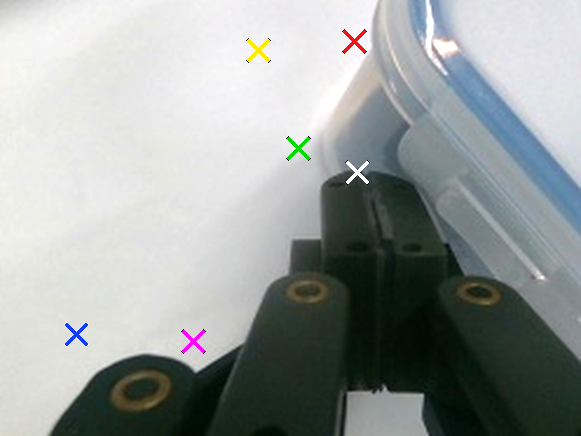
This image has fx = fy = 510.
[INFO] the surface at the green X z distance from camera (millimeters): 132
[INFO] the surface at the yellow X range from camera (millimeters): 135
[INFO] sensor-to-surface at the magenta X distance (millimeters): 117
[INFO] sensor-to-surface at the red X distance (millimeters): 141
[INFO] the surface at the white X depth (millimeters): 124
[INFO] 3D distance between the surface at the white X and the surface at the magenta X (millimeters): 55
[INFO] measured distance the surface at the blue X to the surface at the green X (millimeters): 67
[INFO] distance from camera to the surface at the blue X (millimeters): 113
